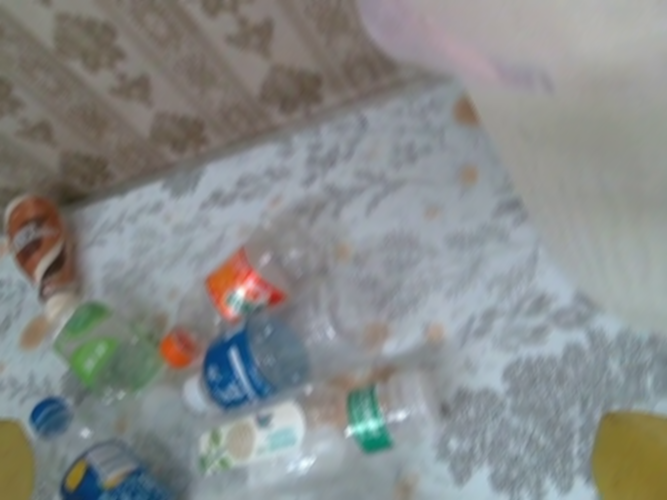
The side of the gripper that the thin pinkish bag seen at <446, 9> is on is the right.
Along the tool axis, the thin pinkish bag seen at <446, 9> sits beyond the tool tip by 0.105 metres.
